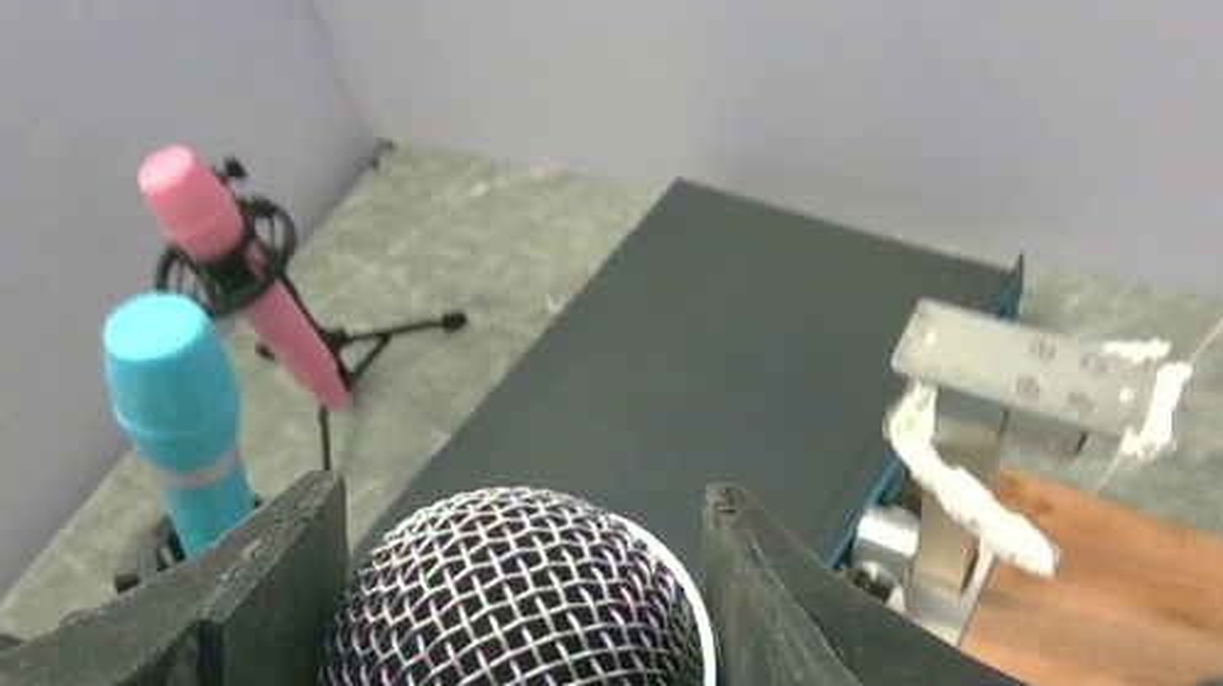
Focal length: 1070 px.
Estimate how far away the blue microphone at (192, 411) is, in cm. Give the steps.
Real size ~ 4.1 cm
Edges: (134, 441), (237, 390)
Size in pixels = sqrt((237 - 134)**2 + (441 - 390)**2) = 115 px
Depth = focal length * real size / size in pixels = 1070 * 4.1 / 115 = 38.1 cm
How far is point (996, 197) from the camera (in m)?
0.78
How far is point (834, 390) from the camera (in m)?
0.71
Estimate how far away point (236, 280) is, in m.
0.66
